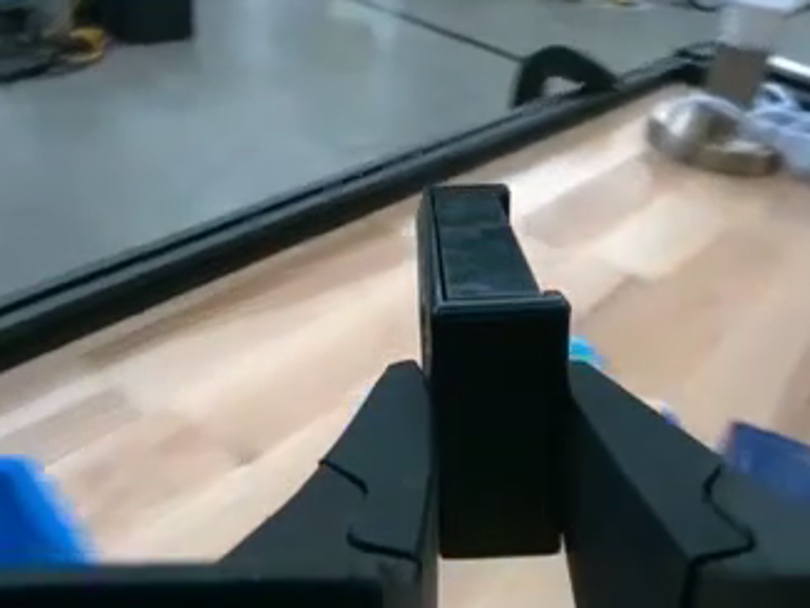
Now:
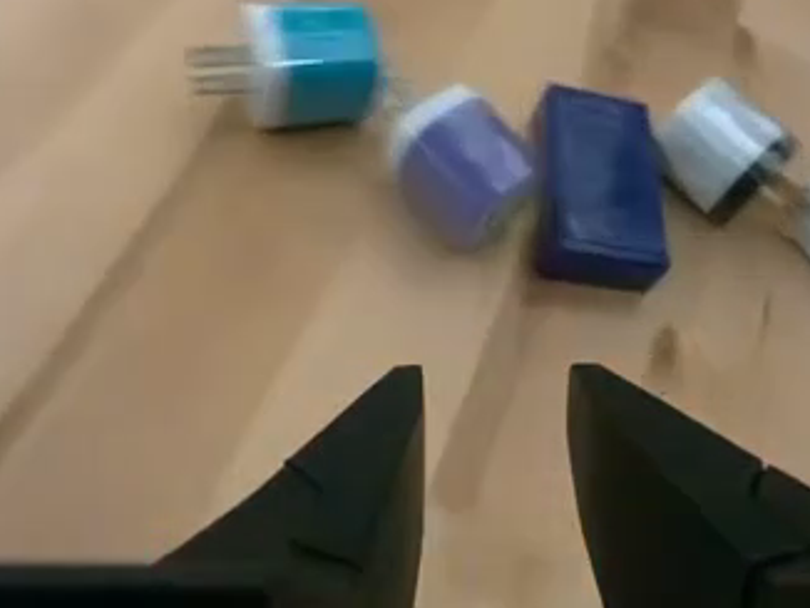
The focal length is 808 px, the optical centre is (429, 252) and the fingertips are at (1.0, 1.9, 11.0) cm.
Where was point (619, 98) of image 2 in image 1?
[798, 441]
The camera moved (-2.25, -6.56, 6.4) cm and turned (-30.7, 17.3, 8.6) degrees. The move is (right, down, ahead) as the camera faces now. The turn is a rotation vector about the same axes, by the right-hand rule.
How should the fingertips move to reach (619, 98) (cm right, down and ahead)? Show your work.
Same point in image 1: (798, 441)
Lens distortion: small
With the camera's turn undone = (798, 441) rotated by (30.7, -17.3, -8.6) degrees = (525, -40)
Shift in y = -40 - 98 = -138 px
Pixels from centre = -40 - 252 = -292 px
Depth = (focal length · move down - pixels from centre · move ahead) / shift = (808 · (-6.56) - (-292) · 6.4) / (-138) = (-5300.48 - (-1868.8)) / (-138) = -3431.68 / (-138) = 24.9 cm
Right of the camera = (x - centre x) · depth / focal length = (619 - 429) · 24.9 / 808 = 5.9 cm
Down from the camera = (y - centre y) · depth / focal length = (98 - 252) · 24.9 / 808 = -4.7 cm
From the fingertips = (right, down, depth) - fingertips = (5.9, -4.7, 24.9) - (1.0, 1.9, 11.0) = (4.9, -6.6, 13.9) cm
If I closed now, would that point be between the fingertips? no
